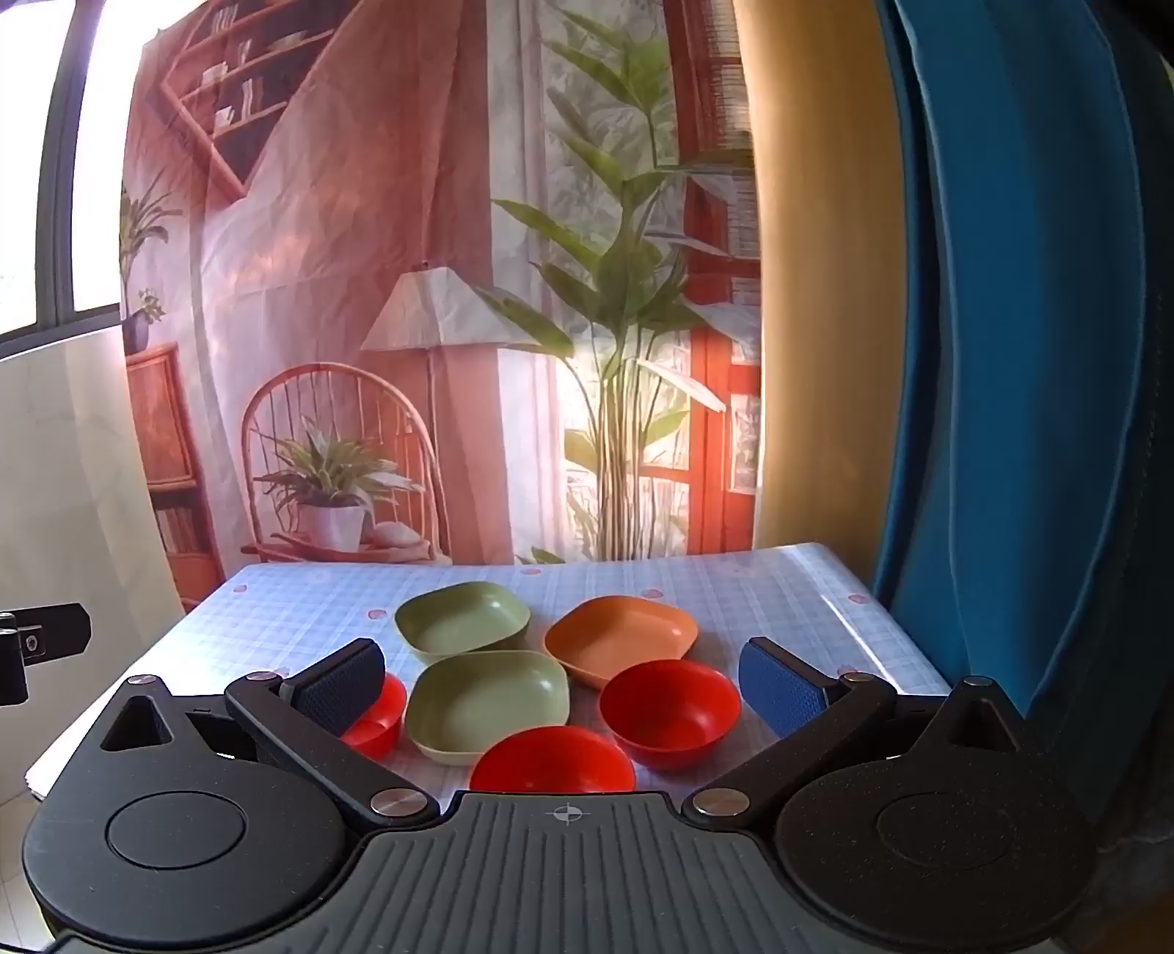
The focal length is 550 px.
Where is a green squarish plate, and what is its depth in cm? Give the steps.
Position in the image: (478, 614)
Endpoints: (401, 632), (528, 606)
Apparent span = sqrt((528 - 401)**2 + (632 - 606)**2) = 130 px
Physical span ~ 15.3 cm
Depth = focal length * physical span / apparent span = 550 * 15.3 / 130 = 64.7 cm
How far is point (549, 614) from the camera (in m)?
0.665
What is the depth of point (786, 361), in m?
0.787
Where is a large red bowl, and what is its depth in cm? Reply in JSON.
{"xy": [373, 737], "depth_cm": 41.2}
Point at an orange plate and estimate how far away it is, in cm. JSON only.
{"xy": [609, 634], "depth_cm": 61.3}
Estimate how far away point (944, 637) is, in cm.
49.9
